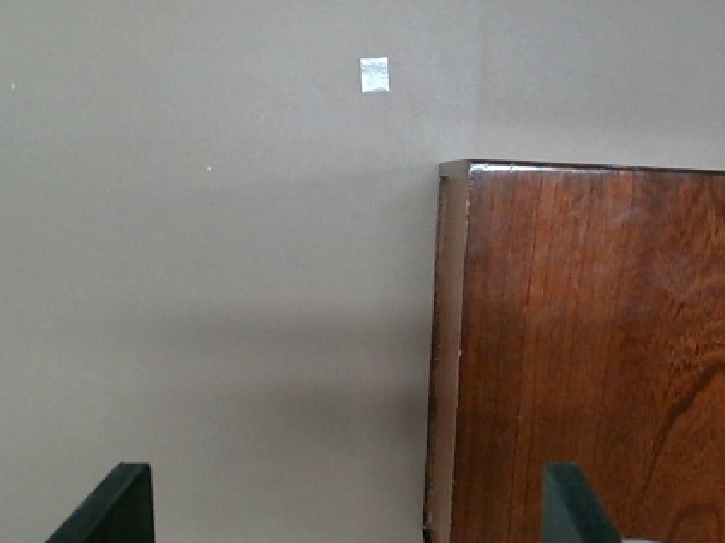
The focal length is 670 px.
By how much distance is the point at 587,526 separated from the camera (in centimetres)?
12.1

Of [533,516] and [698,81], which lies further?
[698,81]

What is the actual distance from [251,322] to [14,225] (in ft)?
0.74

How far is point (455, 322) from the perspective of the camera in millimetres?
413

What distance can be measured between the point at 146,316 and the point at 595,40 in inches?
18.33

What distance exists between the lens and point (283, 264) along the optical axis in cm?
59.4

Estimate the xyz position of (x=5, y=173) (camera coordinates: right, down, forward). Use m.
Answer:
(-0.311, -0.086, 0.587)

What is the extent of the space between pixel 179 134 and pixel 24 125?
0.439 feet

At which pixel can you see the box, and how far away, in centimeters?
[662, 384], 39.0 centimeters

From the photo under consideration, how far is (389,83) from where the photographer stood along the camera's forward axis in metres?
0.57

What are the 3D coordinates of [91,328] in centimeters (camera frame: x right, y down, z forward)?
(-24.1, 5.0, 60.5)

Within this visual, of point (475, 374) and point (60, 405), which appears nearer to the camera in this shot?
point (475, 374)

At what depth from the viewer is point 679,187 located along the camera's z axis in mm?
372

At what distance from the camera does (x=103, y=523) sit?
131mm

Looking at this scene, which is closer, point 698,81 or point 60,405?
point 698,81

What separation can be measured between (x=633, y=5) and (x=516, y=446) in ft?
1.31

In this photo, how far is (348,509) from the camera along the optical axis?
2.050ft

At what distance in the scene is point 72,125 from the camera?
579mm
